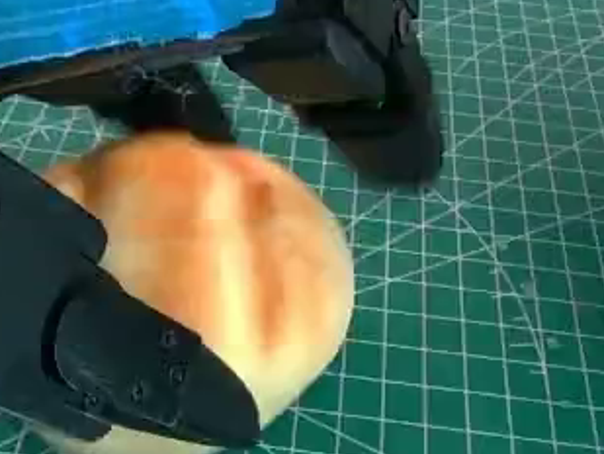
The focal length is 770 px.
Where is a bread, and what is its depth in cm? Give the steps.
Pixel: (225, 243)
Endpoints: (121, 141), (334, 355)
Apparent span = √((334 − 121)² + (355 − 141)²) = 302 px
Physical span ≈ 5.9 cm
Depth = focal length × physical span ÷ apparent span = 770 × 5.9 ÷ 302 = 15.0 cm
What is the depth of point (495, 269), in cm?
20.1
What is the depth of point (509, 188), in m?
0.22
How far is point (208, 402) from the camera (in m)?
0.11
